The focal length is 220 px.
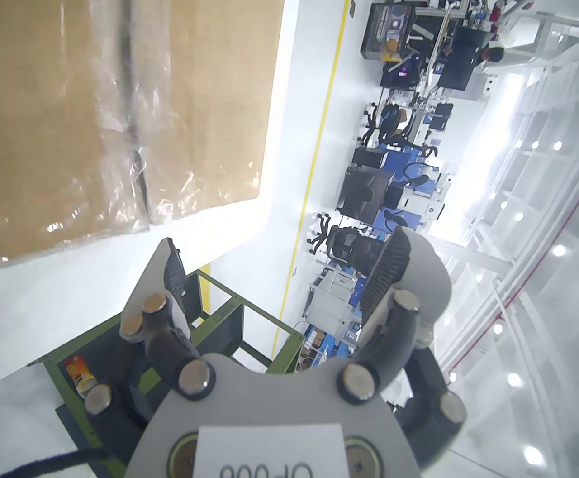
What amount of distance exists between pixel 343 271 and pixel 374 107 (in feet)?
9.700

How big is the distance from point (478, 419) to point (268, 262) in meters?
5.996

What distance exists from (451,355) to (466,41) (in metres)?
6.523

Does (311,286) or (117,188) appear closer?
(117,188)

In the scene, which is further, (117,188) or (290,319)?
(290,319)

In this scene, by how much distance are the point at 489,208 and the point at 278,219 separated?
642.2cm

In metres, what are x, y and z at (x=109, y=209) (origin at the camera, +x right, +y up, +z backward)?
(-0.217, 0.027, -0.270)

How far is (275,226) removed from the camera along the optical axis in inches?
81.32

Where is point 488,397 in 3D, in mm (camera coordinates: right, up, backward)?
(4392, -3495, -4010)

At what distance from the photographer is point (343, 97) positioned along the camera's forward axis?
2.288 metres

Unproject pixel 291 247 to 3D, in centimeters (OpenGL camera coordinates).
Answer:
(13.2, -20.8, -265.0)

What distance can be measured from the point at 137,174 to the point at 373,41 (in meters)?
2.861

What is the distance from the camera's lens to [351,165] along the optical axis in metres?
3.576

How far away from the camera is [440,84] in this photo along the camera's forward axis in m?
2.609

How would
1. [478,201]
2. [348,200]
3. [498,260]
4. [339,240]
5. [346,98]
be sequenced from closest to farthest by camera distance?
[346,98] → [339,240] → [348,200] → [498,260] → [478,201]

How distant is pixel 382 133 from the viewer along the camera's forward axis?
3350 millimetres

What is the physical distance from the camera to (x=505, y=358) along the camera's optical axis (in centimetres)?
395.7

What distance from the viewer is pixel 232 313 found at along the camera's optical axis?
3.214 feet

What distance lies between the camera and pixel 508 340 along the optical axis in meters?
4.040

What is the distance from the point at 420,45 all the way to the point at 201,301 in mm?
3416

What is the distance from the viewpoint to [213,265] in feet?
4.934

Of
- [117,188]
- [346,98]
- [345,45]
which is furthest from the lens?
[346,98]

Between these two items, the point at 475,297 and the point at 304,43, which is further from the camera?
the point at 475,297
